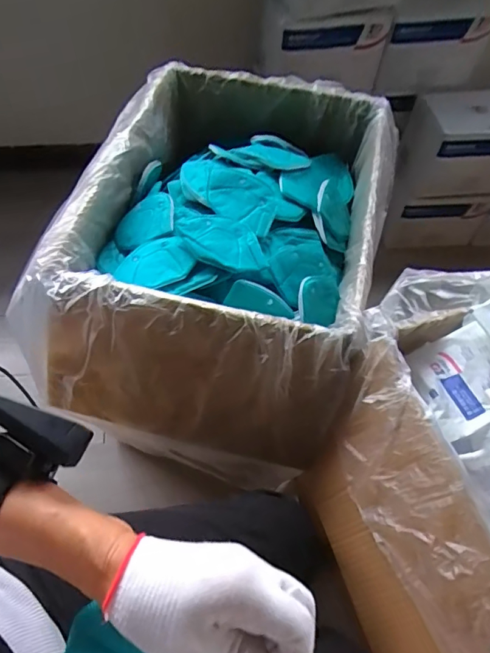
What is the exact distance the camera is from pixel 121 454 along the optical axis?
1077 mm

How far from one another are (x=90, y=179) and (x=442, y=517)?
2.243ft

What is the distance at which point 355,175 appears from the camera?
3.257 feet

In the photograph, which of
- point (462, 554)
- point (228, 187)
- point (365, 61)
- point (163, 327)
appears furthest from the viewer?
point (365, 61)

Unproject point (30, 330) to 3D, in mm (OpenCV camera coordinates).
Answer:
(-608, 15, 1262)

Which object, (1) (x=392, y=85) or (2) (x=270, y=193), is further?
(1) (x=392, y=85)

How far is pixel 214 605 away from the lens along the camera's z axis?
0.786ft

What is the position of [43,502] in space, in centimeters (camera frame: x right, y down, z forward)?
(-12.8, 11.2, 27.1)

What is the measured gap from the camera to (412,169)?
54.65 inches

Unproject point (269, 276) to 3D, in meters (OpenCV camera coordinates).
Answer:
(0.032, -0.070, 0.719)

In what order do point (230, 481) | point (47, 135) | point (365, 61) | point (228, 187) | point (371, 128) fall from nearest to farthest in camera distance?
point (230, 481) → point (228, 187) → point (371, 128) → point (365, 61) → point (47, 135)

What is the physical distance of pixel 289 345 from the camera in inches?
23.28

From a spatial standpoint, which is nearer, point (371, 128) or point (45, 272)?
point (45, 272)

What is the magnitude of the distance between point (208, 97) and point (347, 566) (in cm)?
89.0

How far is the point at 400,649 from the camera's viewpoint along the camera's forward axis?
507 mm

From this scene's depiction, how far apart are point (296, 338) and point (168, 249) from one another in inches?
9.84

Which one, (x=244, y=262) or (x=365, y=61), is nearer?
(x=244, y=262)

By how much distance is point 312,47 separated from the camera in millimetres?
1281

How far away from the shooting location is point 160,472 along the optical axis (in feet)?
3.529

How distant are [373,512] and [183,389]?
0.947 feet

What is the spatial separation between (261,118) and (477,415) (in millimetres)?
717

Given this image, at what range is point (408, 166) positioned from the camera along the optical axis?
4.626 ft

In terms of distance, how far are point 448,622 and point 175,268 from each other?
551mm
